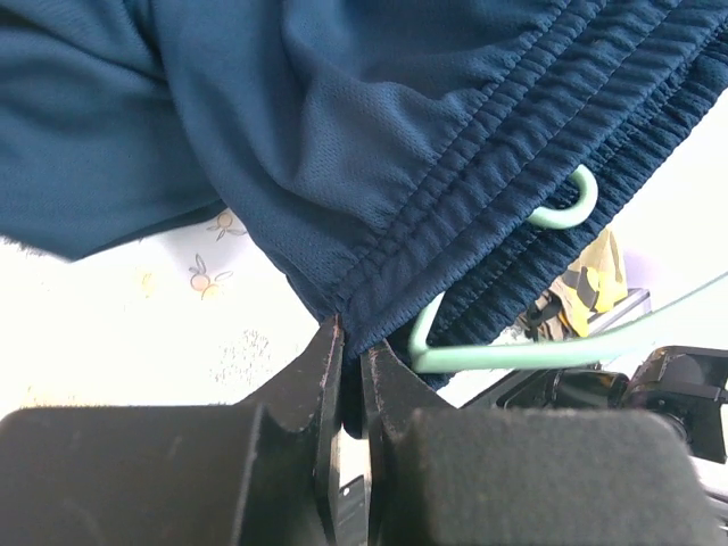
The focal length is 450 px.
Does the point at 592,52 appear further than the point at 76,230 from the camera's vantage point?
No

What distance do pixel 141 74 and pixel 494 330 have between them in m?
0.183

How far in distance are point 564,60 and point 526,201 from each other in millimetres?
46

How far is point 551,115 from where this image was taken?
0.125 metres

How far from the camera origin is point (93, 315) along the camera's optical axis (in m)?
0.201

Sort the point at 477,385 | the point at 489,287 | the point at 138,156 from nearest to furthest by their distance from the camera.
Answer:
the point at 489,287, the point at 138,156, the point at 477,385

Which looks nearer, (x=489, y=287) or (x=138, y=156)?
(x=489, y=287)

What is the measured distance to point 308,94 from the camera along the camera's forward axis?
142 mm

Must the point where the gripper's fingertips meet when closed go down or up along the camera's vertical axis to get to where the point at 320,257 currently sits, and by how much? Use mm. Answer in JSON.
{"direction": "up", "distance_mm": 24}

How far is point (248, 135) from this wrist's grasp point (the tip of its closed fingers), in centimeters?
7.5

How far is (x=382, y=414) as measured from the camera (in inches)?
2.92

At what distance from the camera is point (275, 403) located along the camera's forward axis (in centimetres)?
8.0

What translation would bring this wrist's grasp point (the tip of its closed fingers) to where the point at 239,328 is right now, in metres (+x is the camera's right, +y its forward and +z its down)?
(-0.062, 0.096, 0.010)

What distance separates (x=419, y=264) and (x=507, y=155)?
0.132ft

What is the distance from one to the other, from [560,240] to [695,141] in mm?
558

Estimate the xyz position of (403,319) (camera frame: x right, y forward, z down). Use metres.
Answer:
(0.013, 0.119, 0.011)

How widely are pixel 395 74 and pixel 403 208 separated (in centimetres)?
4.6

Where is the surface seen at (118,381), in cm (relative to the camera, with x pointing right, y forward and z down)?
(-11.0, 20.7, 4.9)

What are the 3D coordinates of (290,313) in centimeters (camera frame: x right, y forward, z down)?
(-3.8, 26.7, 2.2)

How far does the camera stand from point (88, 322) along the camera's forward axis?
0.200m

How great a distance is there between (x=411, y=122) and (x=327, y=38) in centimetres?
4.7

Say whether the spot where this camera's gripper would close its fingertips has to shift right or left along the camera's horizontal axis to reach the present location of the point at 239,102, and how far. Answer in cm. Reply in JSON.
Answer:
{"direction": "left", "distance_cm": 3.9}

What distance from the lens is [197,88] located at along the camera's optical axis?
0.528 feet

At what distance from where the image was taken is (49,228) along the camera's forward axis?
18.9 cm

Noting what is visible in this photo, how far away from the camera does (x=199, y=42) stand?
0.159 metres

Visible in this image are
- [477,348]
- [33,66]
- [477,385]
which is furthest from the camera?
[477,385]
